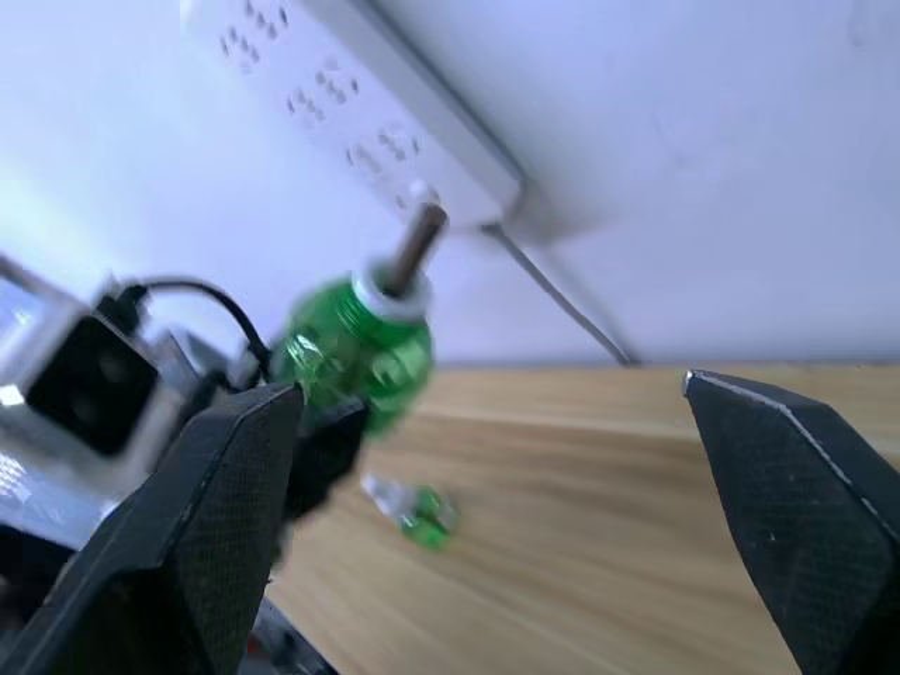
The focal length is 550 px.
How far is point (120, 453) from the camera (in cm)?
18.5
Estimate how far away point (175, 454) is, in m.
0.072
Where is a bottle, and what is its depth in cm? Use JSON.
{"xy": [426, 516], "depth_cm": 46.4}
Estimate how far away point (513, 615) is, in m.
0.393
